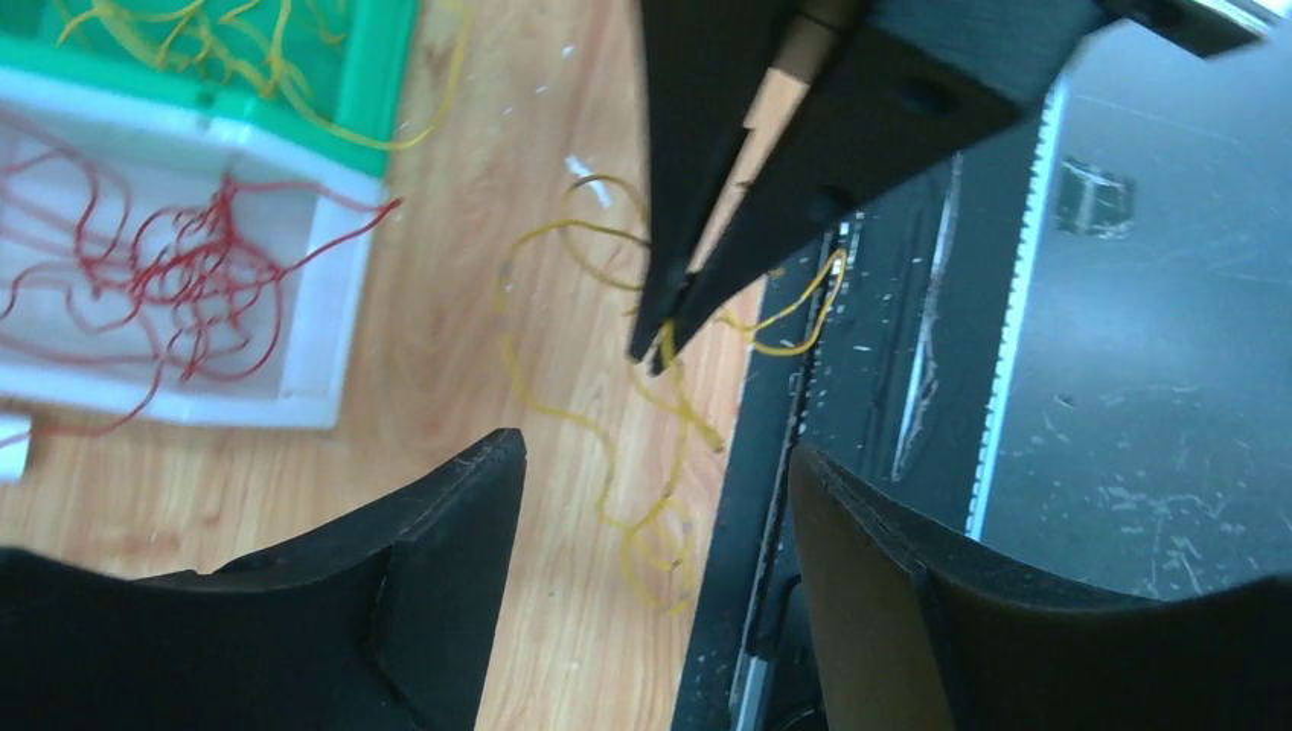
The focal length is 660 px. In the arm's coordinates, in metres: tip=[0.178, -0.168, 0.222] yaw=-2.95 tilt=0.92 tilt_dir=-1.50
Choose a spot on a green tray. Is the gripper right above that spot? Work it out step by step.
Green tray: pixel (352, 72)
Spot straight below the gripper: (597, 419)
Offset right in the picture ≈ -0.118 m
Offset up in the picture ≈ 0.156 m
Picture right, in the arm's axes = (cos(yaw), sin(yaw)) = (cos(-2.95), sin(-2.95)) = (-0.982, -0.190)
Picture up, in the arm's axes = (-sin(yaw), cos(yaw)) = (0.190, -0.982)
Move = offset right × picture right + offset up × picture up = -0.118 × (-0.982, -0.190) + 0.156 × (0.190, -0.982) = (0.146, -0.131) m
New position = tip + move = (0.178, -0.168) + (0.146, -0.131) = (0.324, -0.299) m
Distance to move = √(0.146² + (-0.131)²) = 0.196 m
Lined up (within 0.02 m)? 0.196 ≥ 0.02, so no
